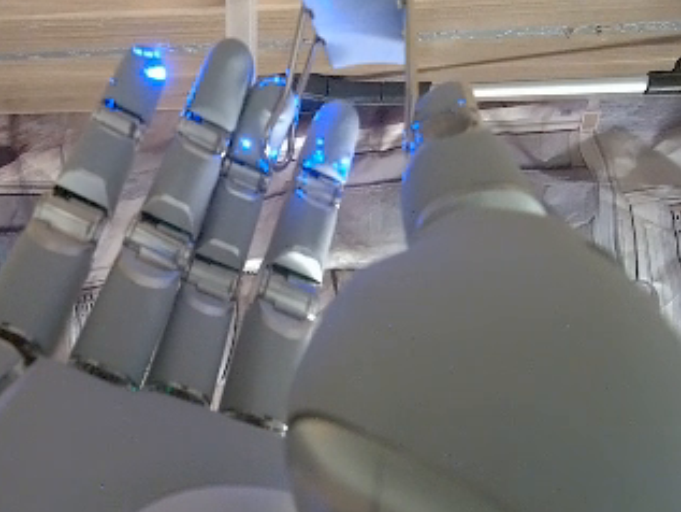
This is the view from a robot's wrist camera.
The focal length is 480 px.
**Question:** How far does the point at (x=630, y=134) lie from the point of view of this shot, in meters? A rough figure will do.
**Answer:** 0.79m

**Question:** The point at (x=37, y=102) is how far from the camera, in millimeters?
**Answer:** 573mm

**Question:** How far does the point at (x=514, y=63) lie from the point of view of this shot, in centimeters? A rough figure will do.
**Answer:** 57cm

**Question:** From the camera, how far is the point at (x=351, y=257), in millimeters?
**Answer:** 749mm

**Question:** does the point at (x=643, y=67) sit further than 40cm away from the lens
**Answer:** Yep

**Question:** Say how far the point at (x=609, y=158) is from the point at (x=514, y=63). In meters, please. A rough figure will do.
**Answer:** 0.29m

